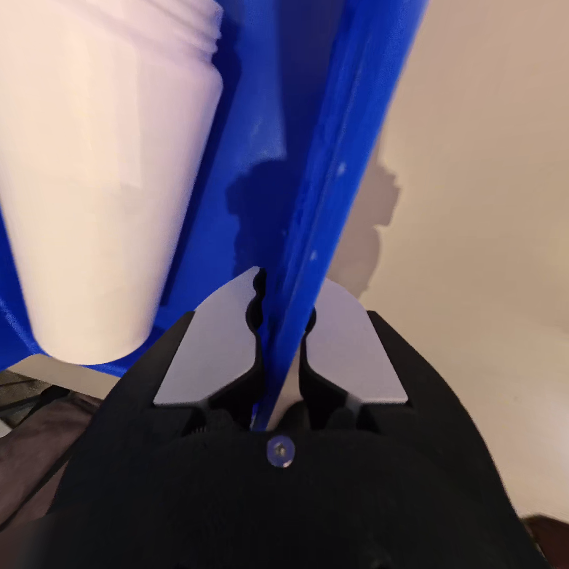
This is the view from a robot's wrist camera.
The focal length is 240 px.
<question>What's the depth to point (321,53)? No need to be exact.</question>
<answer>Maybe 11 cm.</answer>
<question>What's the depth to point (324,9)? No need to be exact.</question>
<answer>Maybe 10 cm.</answer>
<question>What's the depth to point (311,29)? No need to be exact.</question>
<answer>Maybe 10 cm.</answer>
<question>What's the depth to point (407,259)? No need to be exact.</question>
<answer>Maybe 15 cm.</answer>
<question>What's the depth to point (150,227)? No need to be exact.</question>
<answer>Maybe 12 cm.</answer>
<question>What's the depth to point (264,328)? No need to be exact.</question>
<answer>Maybe 14 cm.</answer>
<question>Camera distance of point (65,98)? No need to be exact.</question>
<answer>Roughly 8 cm.</answer>
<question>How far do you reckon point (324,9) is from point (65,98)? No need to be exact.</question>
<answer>Around 11 cm, point to point.</answer>
